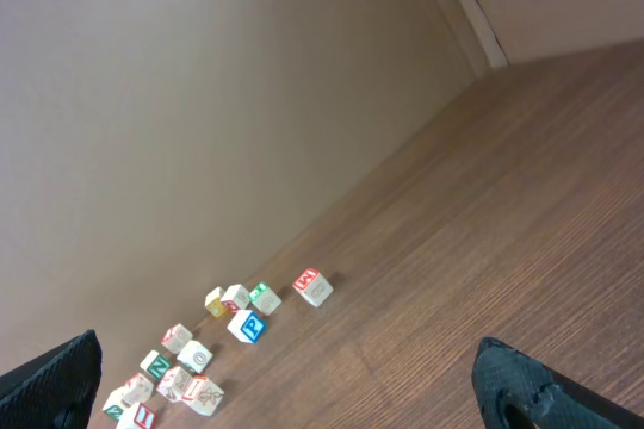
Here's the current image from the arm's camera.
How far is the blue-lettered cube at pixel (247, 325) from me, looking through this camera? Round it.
The camera is 49 centimetres from the blue-lettered cube at pixel (247, 325).
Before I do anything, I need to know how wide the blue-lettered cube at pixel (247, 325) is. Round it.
roughly 4 centimetres
